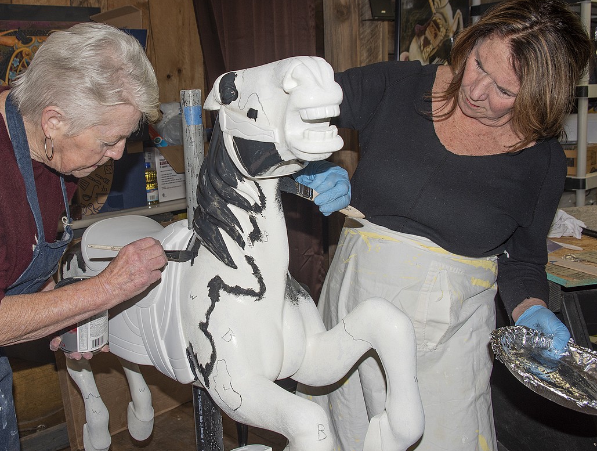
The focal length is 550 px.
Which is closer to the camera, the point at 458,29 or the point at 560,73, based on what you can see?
the point at 560,73

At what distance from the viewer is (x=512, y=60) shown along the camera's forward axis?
1.28 metres

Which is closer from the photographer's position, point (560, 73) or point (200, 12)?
point (560, 73)

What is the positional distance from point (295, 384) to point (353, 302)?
2.34ft

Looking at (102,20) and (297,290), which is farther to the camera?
(102,20)

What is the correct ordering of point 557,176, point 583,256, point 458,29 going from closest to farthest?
point 557,176 < point 583,256 < point 458,29

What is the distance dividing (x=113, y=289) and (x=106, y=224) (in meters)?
0.37

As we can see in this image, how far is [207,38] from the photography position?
2.41 m

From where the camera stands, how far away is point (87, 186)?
2296mm

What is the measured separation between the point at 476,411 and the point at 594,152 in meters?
2.19

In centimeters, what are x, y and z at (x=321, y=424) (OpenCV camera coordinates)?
(4, 36, 100)

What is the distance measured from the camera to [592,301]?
75.8 inches

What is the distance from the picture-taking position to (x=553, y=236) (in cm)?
232

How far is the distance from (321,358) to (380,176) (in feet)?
1.63

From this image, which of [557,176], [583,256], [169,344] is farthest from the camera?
[583,256]

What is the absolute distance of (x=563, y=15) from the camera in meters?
1.30

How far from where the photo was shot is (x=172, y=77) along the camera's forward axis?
258 centimetres

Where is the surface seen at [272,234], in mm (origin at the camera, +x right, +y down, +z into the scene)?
(-50, 17, 1088)

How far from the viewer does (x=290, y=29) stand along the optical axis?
7.21 ft

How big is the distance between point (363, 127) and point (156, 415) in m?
1.88

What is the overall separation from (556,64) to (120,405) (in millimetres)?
2182

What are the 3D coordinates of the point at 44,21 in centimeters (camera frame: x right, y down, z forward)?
(-98, -78, 213)

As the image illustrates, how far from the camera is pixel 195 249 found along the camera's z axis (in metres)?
1.17
